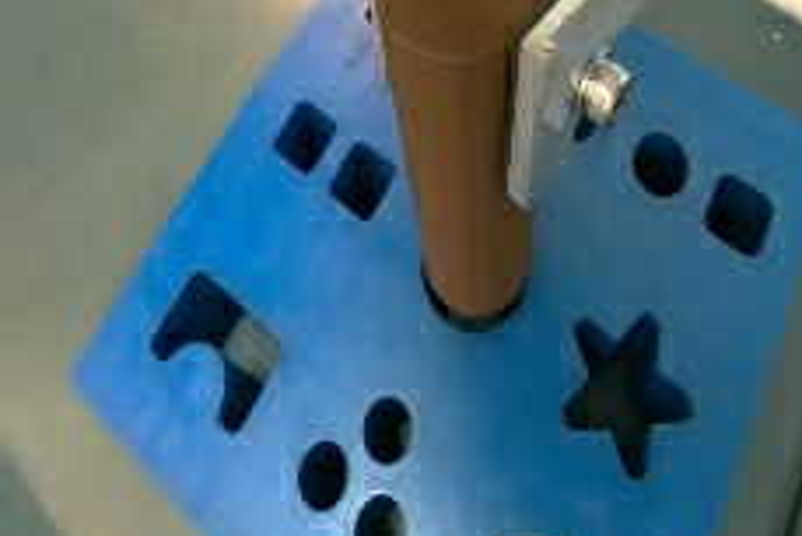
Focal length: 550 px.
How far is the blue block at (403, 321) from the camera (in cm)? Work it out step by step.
True span ≈ 23.6 cm
Endpoints: (158, 241), (744, 433)
Apparent span = √((744 - 158)² + (433 - 241)²) = 617 px
Depth = focal length × true span / apparent span = 550 × 23.6 / 617 = 21.0 cm
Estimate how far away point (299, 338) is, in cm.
21.5
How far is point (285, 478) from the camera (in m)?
0.199
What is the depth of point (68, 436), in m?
0.263
